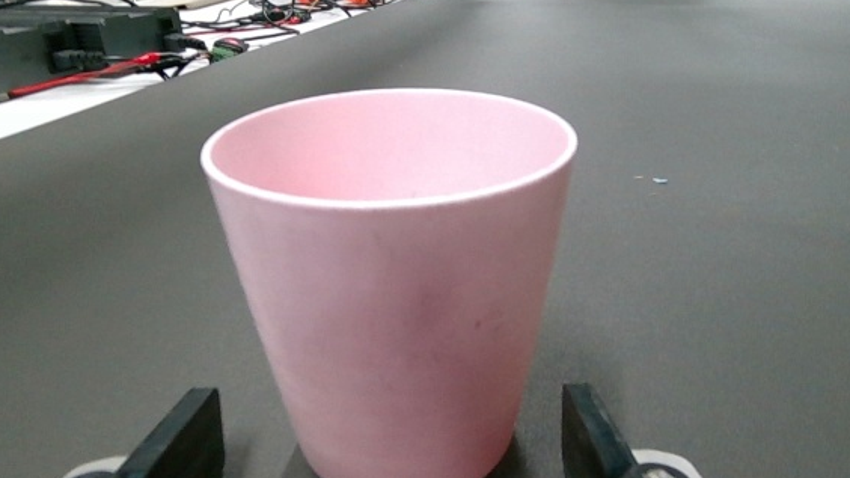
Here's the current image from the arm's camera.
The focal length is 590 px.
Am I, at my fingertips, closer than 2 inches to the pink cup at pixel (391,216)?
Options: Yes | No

No

